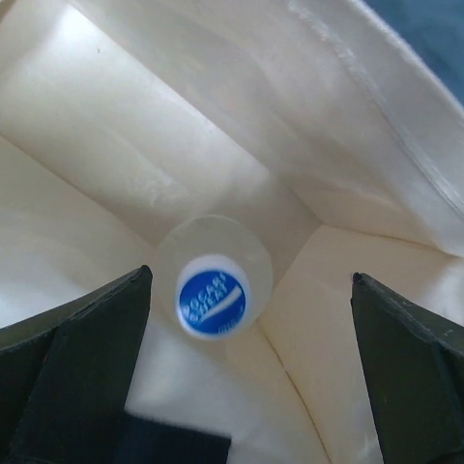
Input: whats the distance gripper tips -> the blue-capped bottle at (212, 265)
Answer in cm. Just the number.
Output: 1.7
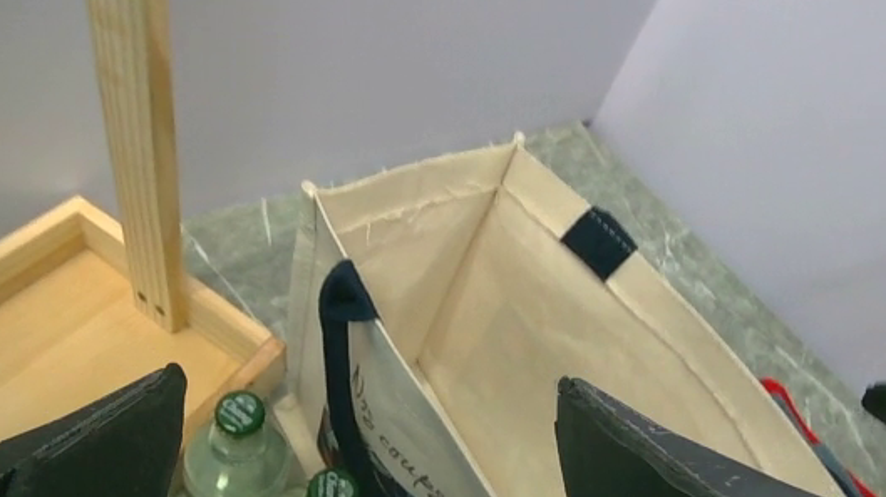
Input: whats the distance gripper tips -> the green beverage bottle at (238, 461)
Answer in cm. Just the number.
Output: 24.9
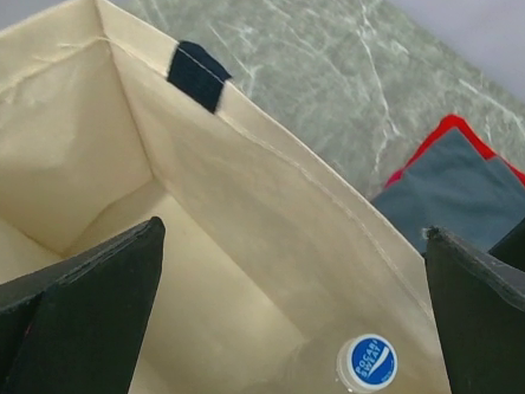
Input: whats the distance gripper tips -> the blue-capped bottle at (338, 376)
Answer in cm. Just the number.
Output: 15.0
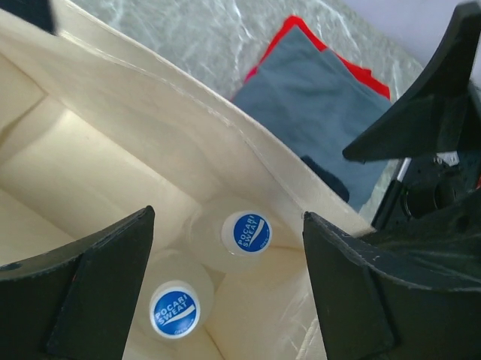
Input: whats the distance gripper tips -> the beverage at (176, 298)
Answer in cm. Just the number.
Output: 6.4
